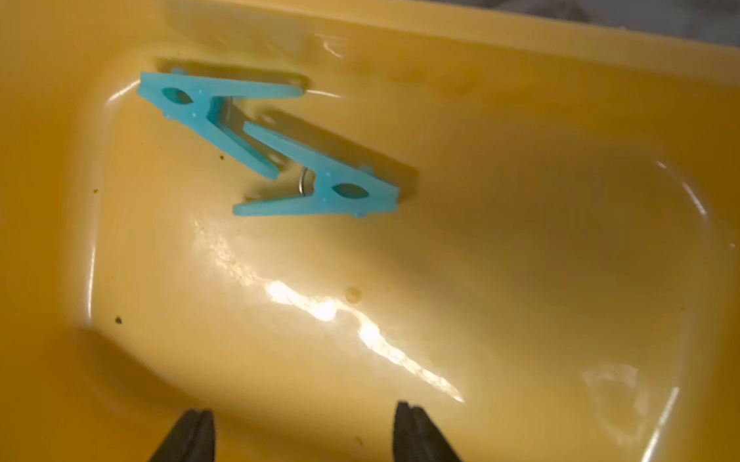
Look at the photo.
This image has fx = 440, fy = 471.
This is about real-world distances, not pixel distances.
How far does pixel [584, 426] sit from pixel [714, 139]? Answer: approx. 10 cm
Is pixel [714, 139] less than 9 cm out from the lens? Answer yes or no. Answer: no
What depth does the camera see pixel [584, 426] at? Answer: approx. 17 cm
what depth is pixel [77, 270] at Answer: approx. 16 cm
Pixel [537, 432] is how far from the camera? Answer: approx. 17 cm
